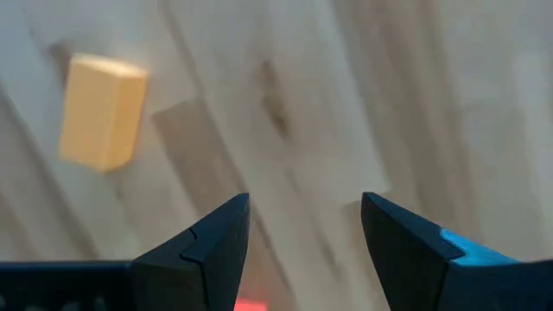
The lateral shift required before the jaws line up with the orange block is 10.8 cm left.
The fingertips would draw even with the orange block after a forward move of 5.5 cm.
